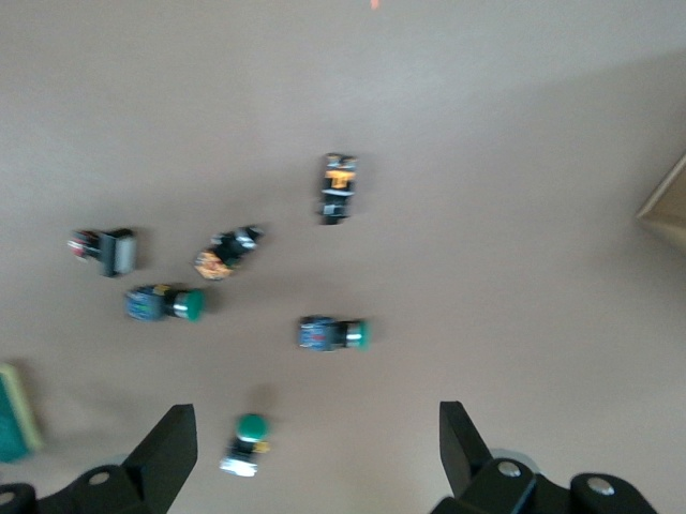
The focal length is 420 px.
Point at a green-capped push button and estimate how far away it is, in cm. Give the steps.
Position in the image: (333, 335)
Opposite edges: (297, 333), (369, 333)
Apparent size = 369 − 297 = 72 px
Physical size ≈ 8.5 cm
Depth = focal length × physical size ÷ apparent size = 420 × 8.5 ÷ 72 = 49.6 cm
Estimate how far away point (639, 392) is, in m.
0.56
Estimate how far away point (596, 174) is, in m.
0.47
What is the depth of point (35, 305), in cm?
48.9
